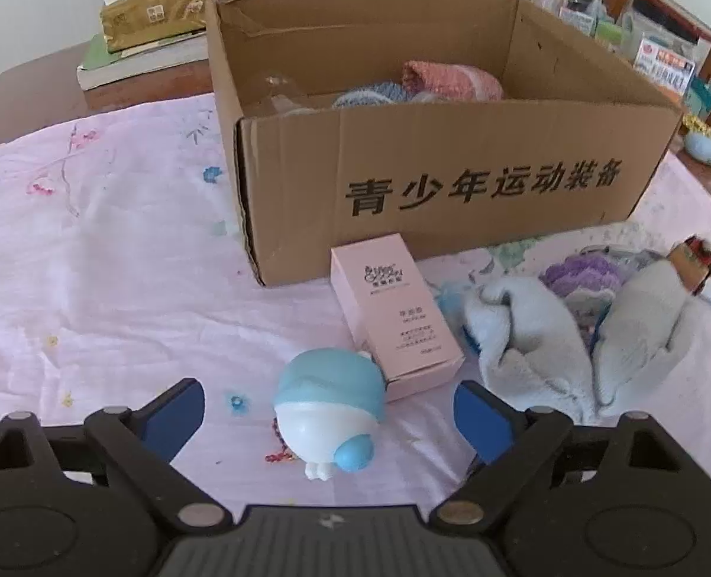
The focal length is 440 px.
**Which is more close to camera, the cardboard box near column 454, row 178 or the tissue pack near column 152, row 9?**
the cardboard box

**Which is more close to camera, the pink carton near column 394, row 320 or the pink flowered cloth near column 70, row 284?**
the pink carton

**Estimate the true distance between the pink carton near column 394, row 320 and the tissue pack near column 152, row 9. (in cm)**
45.6 centimeters

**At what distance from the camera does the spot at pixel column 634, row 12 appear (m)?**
0.352 meters

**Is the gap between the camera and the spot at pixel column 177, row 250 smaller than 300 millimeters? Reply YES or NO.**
YES

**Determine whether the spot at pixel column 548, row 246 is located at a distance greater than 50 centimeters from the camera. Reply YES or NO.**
NO

